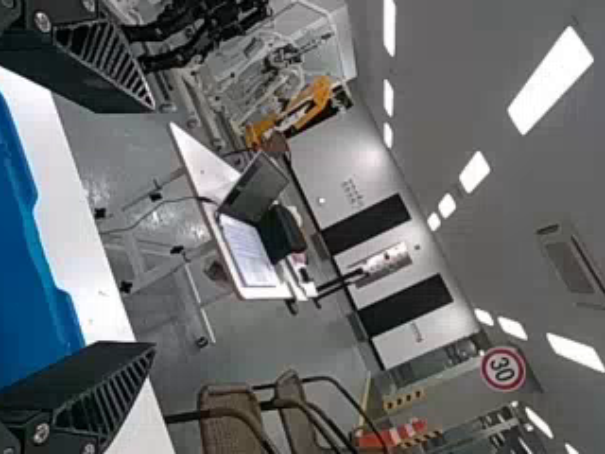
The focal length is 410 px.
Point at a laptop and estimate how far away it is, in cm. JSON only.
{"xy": [263, 182], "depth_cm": 137.7}
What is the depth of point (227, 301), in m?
3.023
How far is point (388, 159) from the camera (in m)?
8.205
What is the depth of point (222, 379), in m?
2.369
